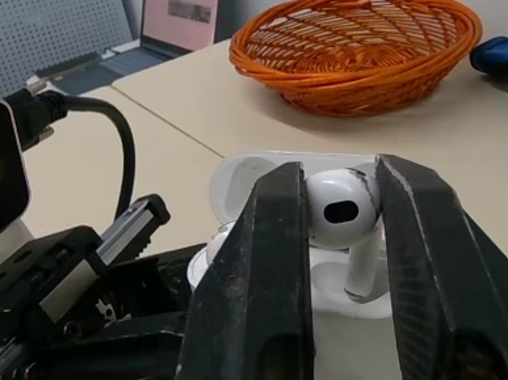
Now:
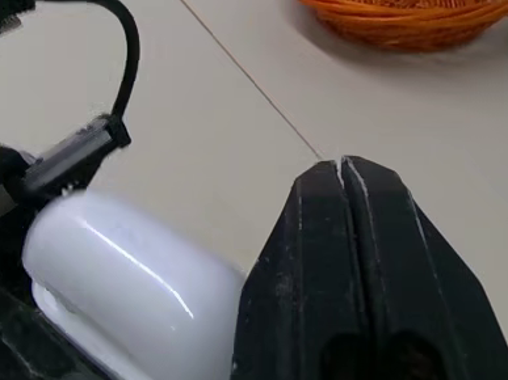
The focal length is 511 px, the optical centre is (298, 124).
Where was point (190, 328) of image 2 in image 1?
moved
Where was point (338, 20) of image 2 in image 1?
[307, 95]
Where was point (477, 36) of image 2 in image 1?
[435, 87]
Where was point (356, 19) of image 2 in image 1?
[325, 89]
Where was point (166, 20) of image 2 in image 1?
[141, 129]
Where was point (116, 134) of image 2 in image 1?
moved
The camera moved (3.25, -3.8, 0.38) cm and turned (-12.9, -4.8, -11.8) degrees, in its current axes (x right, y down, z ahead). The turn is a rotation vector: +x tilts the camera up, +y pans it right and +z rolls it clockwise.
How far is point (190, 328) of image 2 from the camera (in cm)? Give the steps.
Same point in image 1: it moved, so can't triangulate
Estimated depth: about 8.0 cm
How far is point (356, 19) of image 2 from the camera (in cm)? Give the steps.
Same point in image 1: (325, 89)
Lens distortion: small
Without the rotation = (325, 89) rotated by (12.9, 4.8, 11.8) degrees = (389, -19)
Parallax in y = -19 - 19 = -38 px
Pixels from centre = -19 - 124 = -143 px
Depth = (focal length * move down - pixels from centre * move ahead) / parallax = (511 * (-3.8) - (-143) * 0.38) / (-38) = (-1941.8 - (-54.34)) / (-38) = -1887.46 / (-38) = 49.7 cm
